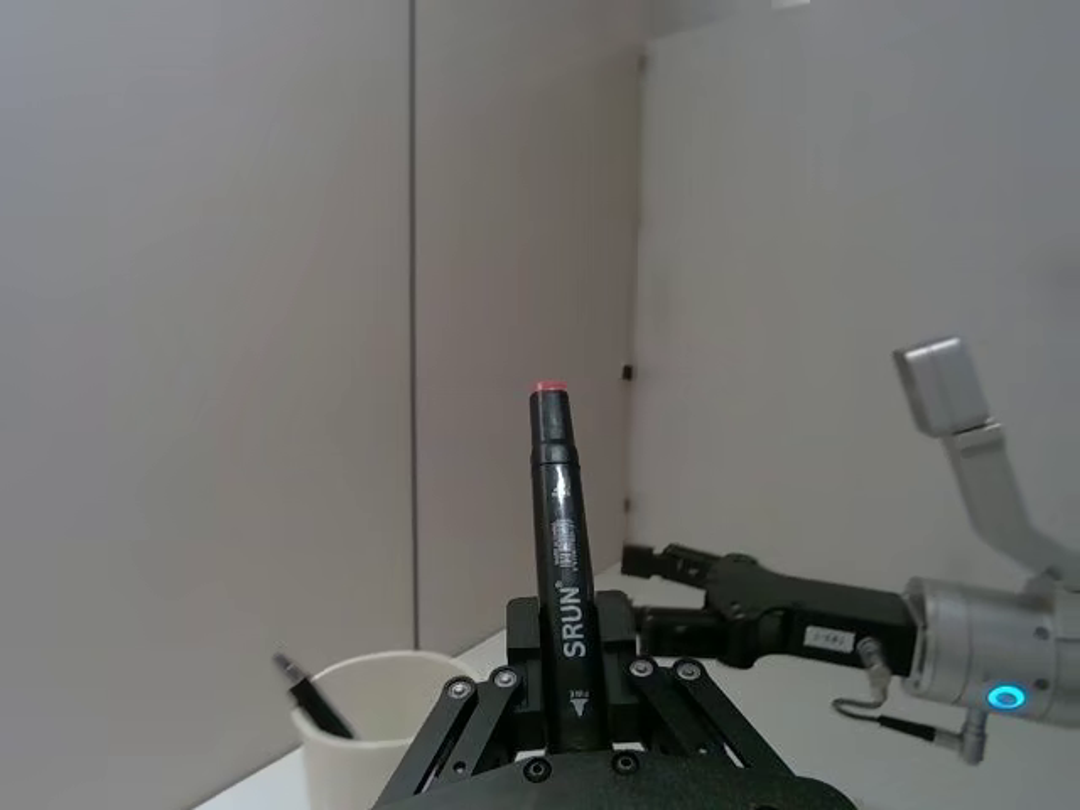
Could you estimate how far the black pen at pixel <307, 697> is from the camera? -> About 30.2cm.
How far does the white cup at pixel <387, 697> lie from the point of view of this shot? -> About 35.2cm.
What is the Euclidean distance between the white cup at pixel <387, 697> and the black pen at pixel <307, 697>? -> About 6.1cm.
